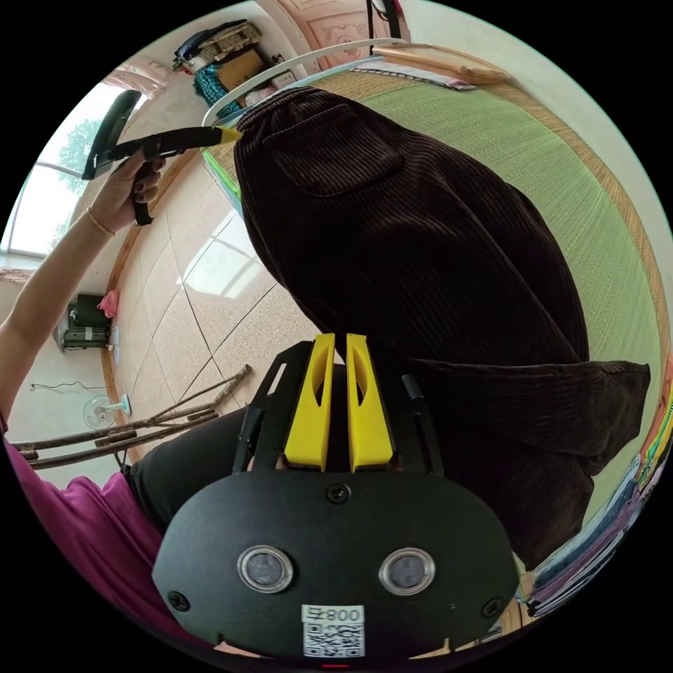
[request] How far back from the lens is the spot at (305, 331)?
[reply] 0.990 m
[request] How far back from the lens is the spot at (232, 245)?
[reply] 1.168 m
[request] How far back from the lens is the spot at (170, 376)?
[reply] 1.344 m
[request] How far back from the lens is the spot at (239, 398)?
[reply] 1.116 m
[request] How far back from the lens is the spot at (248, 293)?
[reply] 1.102 m
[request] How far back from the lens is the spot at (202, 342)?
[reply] 1.217 m
